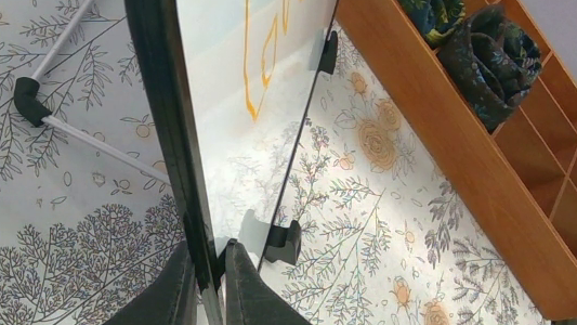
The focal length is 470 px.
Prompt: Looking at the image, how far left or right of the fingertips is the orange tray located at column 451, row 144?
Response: Right by 199 millimeters

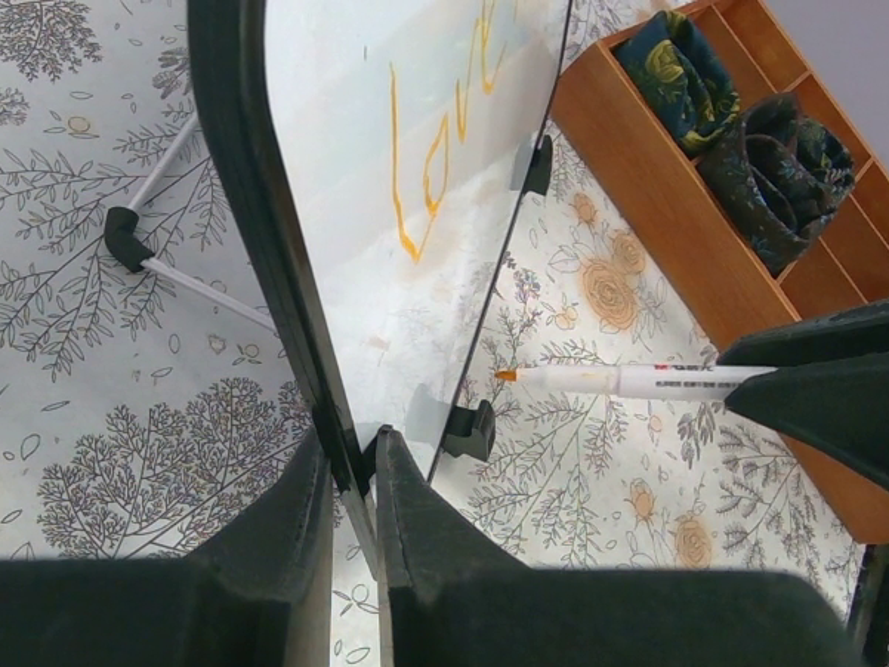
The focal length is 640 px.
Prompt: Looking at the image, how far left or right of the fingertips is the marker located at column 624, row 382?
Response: Right by 76 millimeters

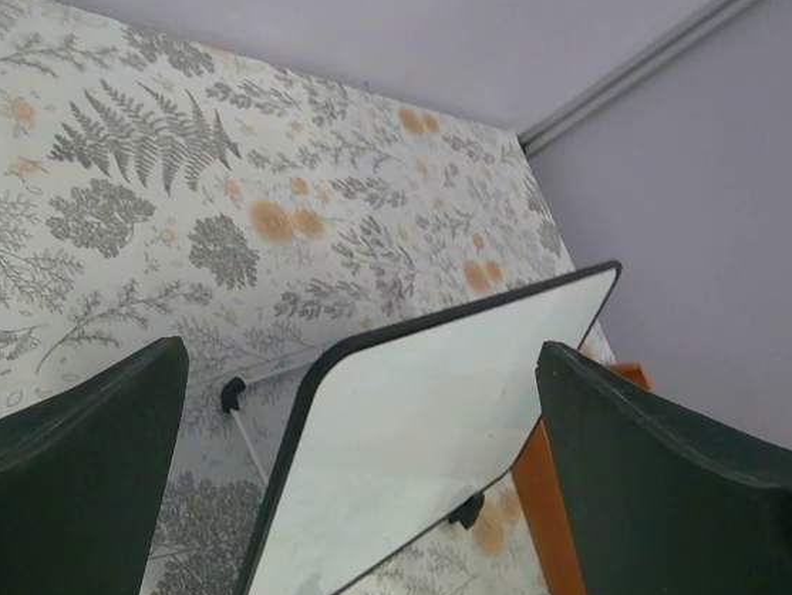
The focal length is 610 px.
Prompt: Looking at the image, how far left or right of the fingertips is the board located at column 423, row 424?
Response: Right by 28 millimeters

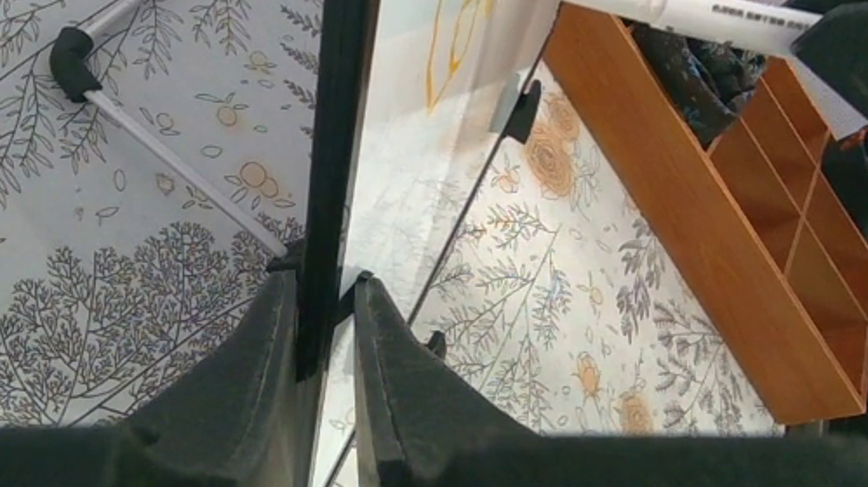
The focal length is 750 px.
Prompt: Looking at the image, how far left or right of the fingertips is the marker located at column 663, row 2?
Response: Right by 71 millimeters

